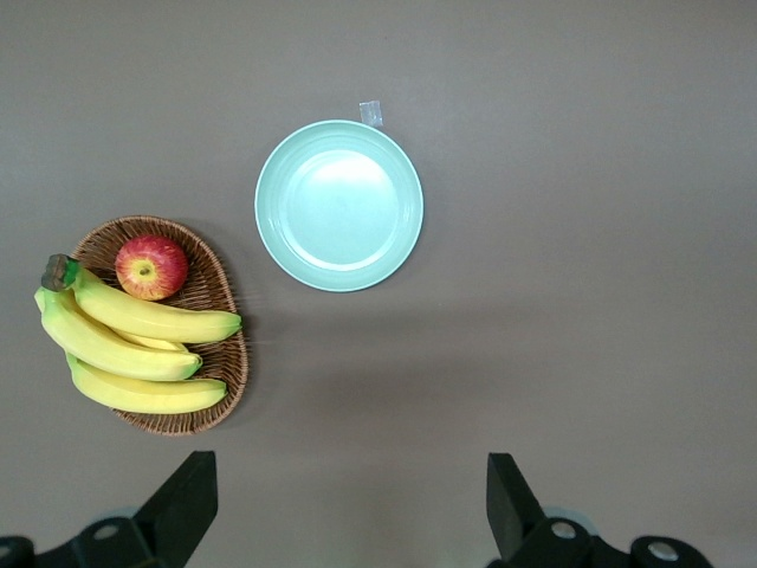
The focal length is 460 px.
How far does the hand need to go straight ahead to be even with the red apple? Something like 0.350 m.
if the hand moves 0.8 m straight ahead, does it still fall short of the mint-green plate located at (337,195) no
I need to center on the mint-green plate. Shift left or right? The mint-green plate? left.
side-to-side offset of the red apple from fingertips Maybe 0.248 m left.
